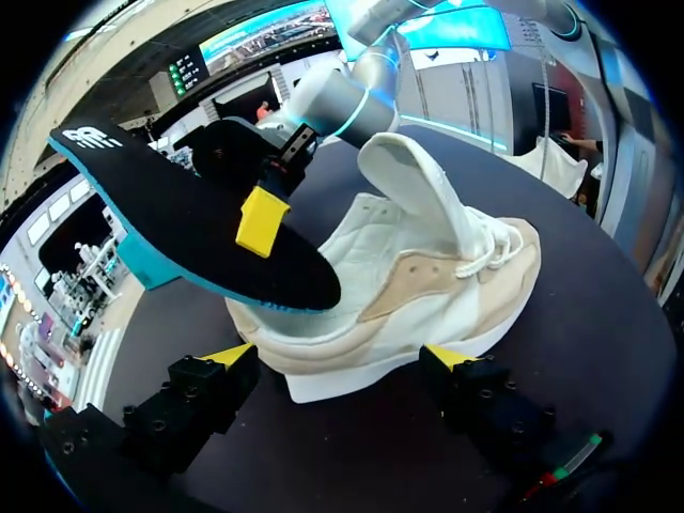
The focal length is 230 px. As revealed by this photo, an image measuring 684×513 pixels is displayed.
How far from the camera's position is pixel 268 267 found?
0.387 feet

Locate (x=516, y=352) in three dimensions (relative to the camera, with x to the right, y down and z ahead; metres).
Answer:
(0.157, 0.080, 0.143)

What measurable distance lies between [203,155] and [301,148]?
9.5 centimetres

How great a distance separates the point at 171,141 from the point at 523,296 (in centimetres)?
890.9

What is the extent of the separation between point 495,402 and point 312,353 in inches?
3.88

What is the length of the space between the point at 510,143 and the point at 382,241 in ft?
6.553

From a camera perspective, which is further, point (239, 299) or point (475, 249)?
point (475, 249)

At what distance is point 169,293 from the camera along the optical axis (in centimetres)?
37.2

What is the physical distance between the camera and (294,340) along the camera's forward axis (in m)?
0.123

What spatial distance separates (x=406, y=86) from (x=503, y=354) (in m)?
5.939

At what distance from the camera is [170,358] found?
24.2 cm

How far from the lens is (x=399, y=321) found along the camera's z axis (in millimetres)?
119

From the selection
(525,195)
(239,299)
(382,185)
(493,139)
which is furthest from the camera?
(493,139)

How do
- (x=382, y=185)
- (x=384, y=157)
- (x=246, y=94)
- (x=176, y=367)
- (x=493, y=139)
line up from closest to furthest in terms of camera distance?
(x=176, y=367), (x=384, y=157), (x=382, y=185), (x=493, y=139), (x=246, y=94)

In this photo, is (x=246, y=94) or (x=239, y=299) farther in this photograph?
(x=246, y=94)

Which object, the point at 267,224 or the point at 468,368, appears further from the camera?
the point at 267,224

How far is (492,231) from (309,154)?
16.2cm

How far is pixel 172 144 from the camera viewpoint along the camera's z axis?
5431 mm

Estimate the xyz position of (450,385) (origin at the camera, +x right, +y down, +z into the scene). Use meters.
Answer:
(0.044, 0.049, 0.072)

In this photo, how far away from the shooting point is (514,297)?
139 millimetres

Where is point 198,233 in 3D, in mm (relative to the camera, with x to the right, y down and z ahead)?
(-67, -13, 91)

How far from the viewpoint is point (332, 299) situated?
14.2cm

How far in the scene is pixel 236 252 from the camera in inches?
4.17
